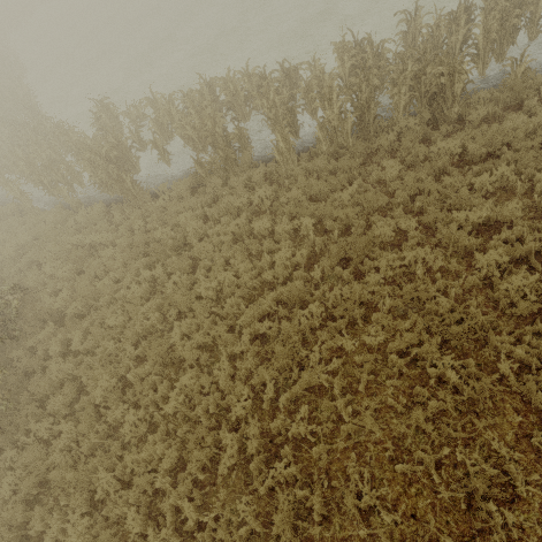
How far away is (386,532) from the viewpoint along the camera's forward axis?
19.2ft

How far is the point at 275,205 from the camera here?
10.1 metres

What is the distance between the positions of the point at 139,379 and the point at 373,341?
5.27 m

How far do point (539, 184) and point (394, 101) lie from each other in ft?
12.5

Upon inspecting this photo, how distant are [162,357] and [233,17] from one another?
2075 cm

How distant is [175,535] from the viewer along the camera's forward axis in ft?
21.6

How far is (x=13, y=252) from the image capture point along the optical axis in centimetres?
1231

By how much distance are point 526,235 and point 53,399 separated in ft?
35.9

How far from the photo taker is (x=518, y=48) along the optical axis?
36.7 ft

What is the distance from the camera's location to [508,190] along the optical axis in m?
8.41

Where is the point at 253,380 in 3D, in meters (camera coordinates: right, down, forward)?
(-0.36, 2.16, 7.43)

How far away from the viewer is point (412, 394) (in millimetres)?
6776

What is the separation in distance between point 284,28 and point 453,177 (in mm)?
13807

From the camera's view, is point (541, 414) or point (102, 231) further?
point (102, 231)

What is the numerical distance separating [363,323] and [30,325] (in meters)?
8.97

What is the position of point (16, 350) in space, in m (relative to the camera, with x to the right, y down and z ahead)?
(-7.09, 2.19, 9.98)

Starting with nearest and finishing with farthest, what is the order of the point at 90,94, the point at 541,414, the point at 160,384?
the point at 541,414, the point at 160,384, the point at 90,94

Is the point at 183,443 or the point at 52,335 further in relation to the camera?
the point at 52,335

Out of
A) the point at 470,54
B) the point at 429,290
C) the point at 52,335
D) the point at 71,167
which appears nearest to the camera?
the point at 429,290

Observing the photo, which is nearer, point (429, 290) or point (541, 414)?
point (541, 414)

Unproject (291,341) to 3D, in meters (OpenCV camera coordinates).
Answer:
(0.40, 1.40, 7.53)

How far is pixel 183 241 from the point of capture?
1062 cm

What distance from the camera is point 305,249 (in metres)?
8.72
